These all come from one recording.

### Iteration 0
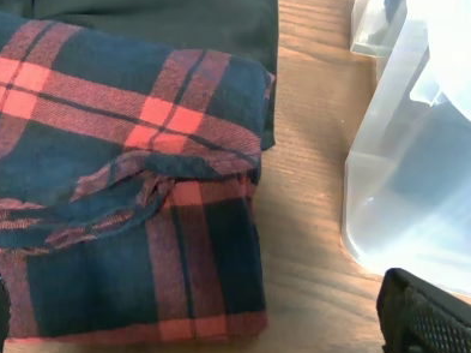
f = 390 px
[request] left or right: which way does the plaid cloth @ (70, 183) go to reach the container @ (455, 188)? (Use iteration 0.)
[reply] Right.
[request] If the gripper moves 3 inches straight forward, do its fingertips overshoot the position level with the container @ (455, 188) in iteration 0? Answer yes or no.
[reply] Yes.

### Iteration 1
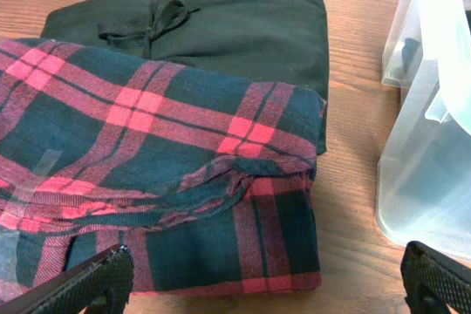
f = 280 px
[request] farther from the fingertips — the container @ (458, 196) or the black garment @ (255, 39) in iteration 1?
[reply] The black garment.
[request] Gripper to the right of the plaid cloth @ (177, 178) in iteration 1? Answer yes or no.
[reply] Yes.
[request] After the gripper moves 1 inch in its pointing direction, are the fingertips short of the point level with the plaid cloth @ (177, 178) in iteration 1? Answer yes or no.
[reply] Yes.
